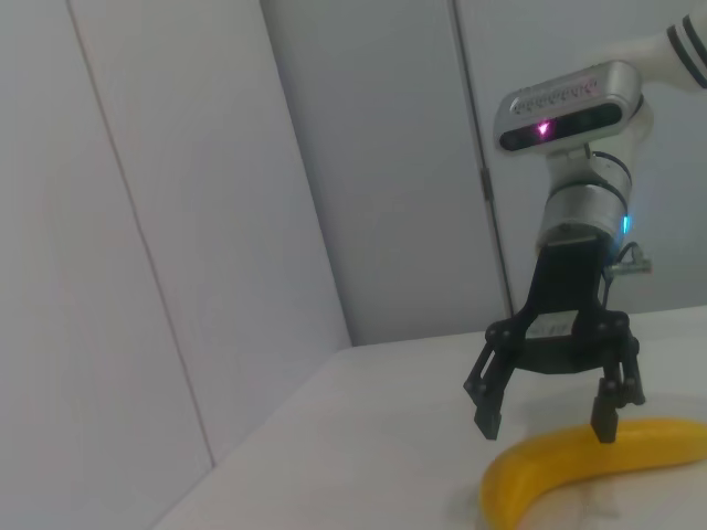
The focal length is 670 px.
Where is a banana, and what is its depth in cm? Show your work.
Pixel: (544, 463)
Edges: (479, 499), (692, 421)
Span in pixels = sqrt((692 - 479)**2 + (499 - 421)**2) = 227 px
Real span ~ 17.8 cm
Distance from the camera = focal length * real span / span in pixels = 670 * 17.8 / 227 = 52.5 cm
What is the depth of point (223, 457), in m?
0.723
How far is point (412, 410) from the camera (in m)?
0.721
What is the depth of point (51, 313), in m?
0.551
